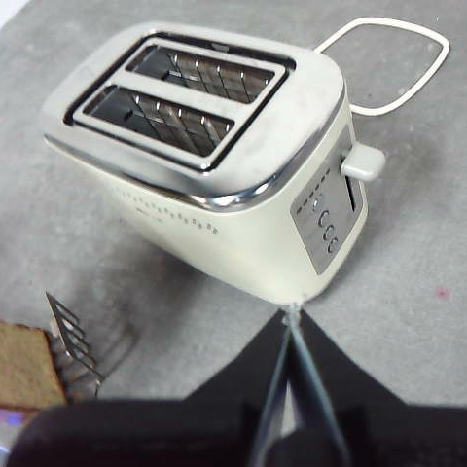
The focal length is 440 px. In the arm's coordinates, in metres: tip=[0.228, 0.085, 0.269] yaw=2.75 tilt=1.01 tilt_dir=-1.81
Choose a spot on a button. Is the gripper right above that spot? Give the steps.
Button: at (362, 161)
Going straight down, the gripper lands at: (370, 457)
Error right in the image: about 0.022 m
Error up in the image: about 0.172 m
Image right, in the arm's axes = (cos(yaw), sin(yaw)) = (cos(2.75), sin(2.75)) = (-0.924, 0.382)
Image up, in the arm's axes = (-sin(yaw), cos(yaw)) = (-0.382, -0.924)
Move = error right * image right + error up * image up = 0.022 * (-0.924, 0.382) + 0.172 * (-0.382, -0.924) = (-0.086, -0.151) m
Target = tip + move = (0.228, 0.085) + (-0.086, -0.151) = (0.142, -0.066) m
Length of the move = sqrt((-0.086)^2 + (-0.151)^2) = 0.174 m
Lined up (within 0.02 m)? 0.174 >= 0.02, so no
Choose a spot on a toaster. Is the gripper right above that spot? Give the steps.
Toaster: at (223, 165)
Going straight down, the gripper lands at: (370, 457)
Error right in the image: about -0.067 m
Error up in the image: about 0.147 m
Image right, in the arm's axes = (cos(yaw), sin(yaw)) = (cos(2.75), sin(2.75)) = (-0.924, 0.382)
Image up, in the arm's axes = (-sin(yaw), cos(yaw)) = (-0.382, -0.924)
Move = error right * image right + error up * image up = -0.067 * (-0.924, 0.382) + 0.147 * (-0.382, -0.924) = (0.006, -0.161) m
Target = tip + move = (0.228, 0.085) + (0.006, -0.161) = (0.234, -0.076) m
Length of the move = sqrt(0.006^2 + (-0.161)^2) = 0.161 m
Lined up (within 0.02 m)? 0.161 >= 0.02, so no
